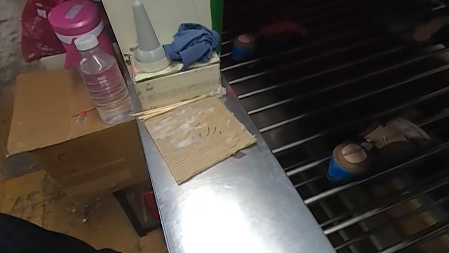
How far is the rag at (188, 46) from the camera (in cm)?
63.0
